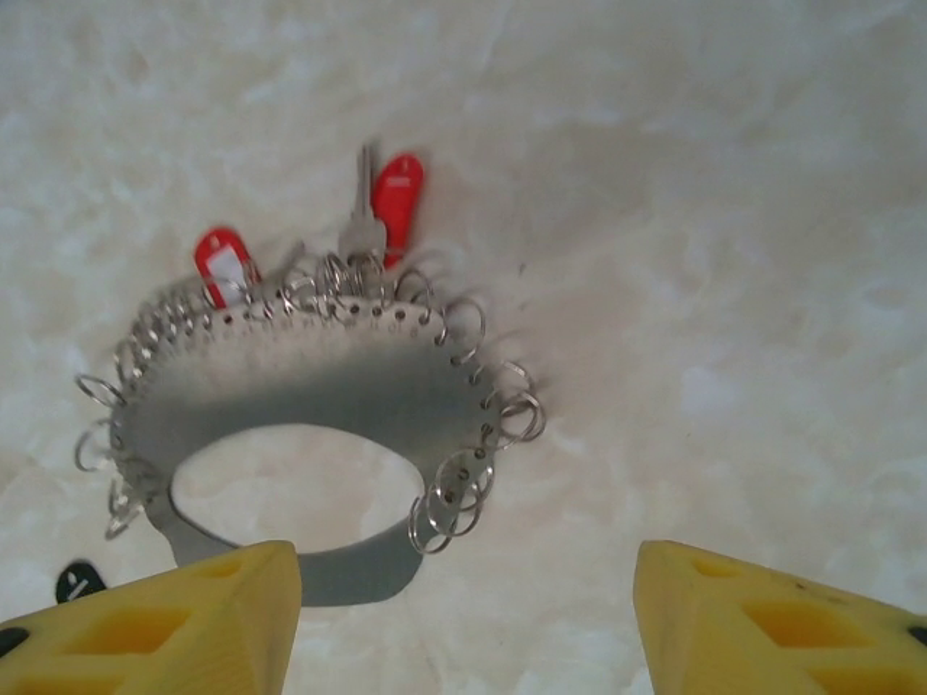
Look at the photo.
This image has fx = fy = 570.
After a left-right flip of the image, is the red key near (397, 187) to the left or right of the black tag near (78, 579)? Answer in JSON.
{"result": "left"}
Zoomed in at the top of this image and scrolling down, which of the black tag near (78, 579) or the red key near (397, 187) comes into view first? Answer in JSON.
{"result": "the red key"}
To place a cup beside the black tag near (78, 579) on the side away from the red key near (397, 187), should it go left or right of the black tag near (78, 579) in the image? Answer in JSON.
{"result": "left"}
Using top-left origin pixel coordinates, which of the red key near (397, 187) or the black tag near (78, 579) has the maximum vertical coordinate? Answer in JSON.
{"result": "the black tag"}
